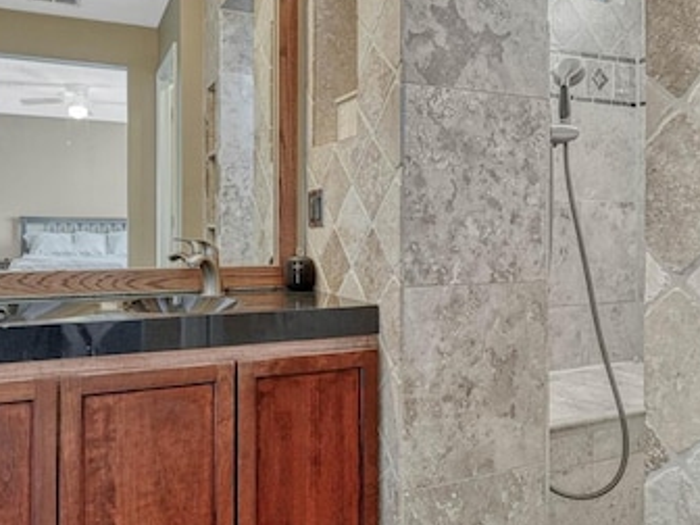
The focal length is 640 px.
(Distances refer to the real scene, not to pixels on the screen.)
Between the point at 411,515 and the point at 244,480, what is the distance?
427 mm

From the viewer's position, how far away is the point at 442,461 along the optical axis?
1614mm

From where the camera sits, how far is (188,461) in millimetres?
1386

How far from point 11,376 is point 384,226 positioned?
904mm

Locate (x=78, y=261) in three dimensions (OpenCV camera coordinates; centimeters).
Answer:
(-81, 0, 183)

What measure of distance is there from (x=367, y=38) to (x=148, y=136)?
2.49 ft

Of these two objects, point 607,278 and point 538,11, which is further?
point 607,278

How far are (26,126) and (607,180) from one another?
2.41m

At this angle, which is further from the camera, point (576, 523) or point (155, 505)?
point (576, 523)

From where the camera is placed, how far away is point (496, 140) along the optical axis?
1.65 meters

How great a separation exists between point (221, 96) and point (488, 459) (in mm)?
1368

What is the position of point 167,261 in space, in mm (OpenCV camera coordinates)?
(-575, -4, 1961)

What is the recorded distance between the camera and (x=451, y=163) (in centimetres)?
159

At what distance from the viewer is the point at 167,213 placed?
1966 mm

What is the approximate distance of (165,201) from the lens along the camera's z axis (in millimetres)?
1962

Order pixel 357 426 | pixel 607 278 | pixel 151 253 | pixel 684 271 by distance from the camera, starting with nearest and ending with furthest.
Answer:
1. pixel 684 271
2. pixel 357 426
3. pixel 151 253
4. pixel 607 278

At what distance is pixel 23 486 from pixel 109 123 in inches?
43.7

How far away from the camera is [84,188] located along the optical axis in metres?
1.87

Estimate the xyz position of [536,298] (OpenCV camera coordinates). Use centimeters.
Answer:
(49, 10, 172)

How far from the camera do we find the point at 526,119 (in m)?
1.69

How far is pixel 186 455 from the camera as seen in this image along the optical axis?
4.54 feet

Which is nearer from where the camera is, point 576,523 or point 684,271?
point 684,271

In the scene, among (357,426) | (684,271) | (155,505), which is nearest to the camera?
(684,271)
